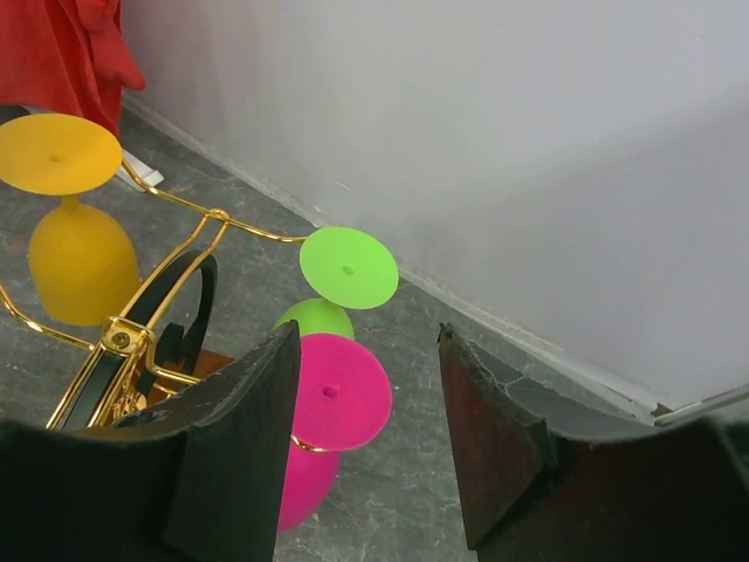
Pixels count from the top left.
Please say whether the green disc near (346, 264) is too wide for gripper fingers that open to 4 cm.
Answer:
yes
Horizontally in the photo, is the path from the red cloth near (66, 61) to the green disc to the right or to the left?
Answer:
right
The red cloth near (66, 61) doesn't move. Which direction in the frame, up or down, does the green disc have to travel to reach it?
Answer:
up
